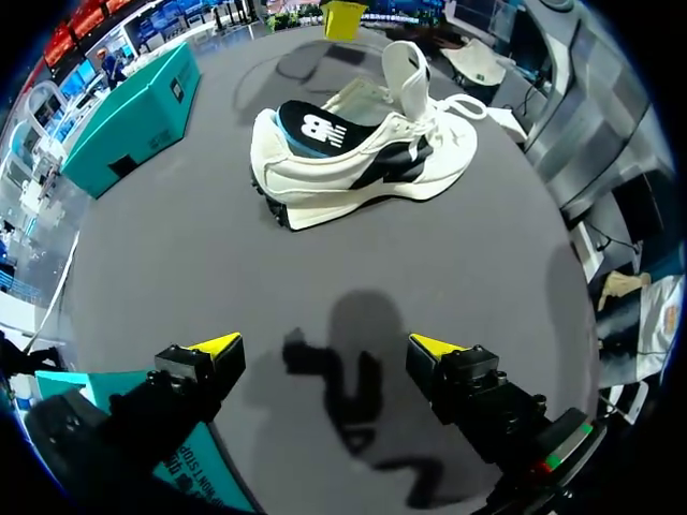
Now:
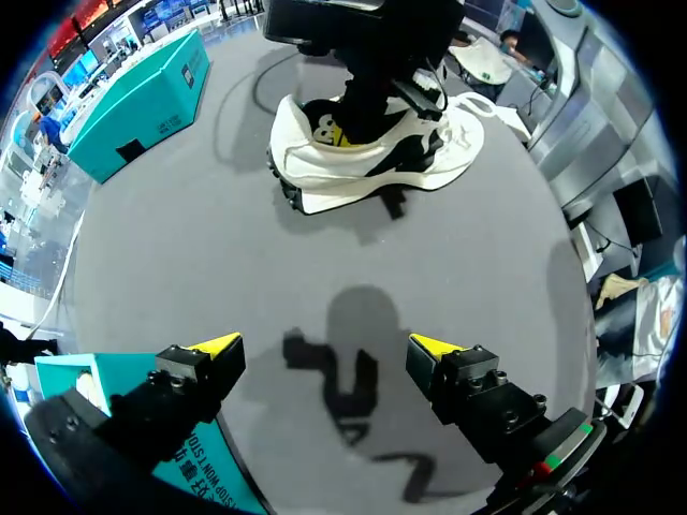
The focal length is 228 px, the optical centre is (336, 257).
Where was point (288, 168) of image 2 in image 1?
[269, 185]
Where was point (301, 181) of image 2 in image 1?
[284, 197]
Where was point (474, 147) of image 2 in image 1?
[468, 152]
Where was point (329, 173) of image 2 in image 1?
[311, 187]
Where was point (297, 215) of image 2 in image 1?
[285, 231]
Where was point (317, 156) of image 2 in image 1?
[297, 170]
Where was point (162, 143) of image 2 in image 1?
[154, 158]
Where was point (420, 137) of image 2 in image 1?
[406, 144]
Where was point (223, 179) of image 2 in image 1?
[211, 195]
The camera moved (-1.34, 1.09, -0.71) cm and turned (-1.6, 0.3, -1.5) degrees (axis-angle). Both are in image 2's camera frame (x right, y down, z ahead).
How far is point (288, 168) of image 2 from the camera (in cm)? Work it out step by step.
Match in image 1: (269, 185)
Lens distortion: small
Without the rotation = (269, 185) rotated by (1.6, -0.3, 1.5) degrees = (269, 176)
Shift in x = 269 - 288 = -19 px
Pixels from centre = 269 - 336 = -67 px
Depth = (focal length * move right - pixels from centre * move ahead) / shift = (228 * (-1.34) - (-67) * (-0.71)) / (-19) = (-305.52 - 47.57) / (-19) = -353.09 / (-19) = 18.6 cm
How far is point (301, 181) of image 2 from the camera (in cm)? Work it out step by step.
Match in image 1: (284, 197)
Lens distortion: small
Without the rotation = (284, 197) rotated by (1.6, -0.3, 1.5) degrees = (284, 189)
Shift in x = 284 - 301 = -17 px
Pixels from centre = 284 - 336 = -52 px
Depth = (focal length * move right - pixels from centre * move ahead) / shift = (228 * (-1.34) - (-52) * (-0.71)) / (-17) = (-305.52 - 36.92) / (-17) = -342.44 / (-17) = 20.1 cm
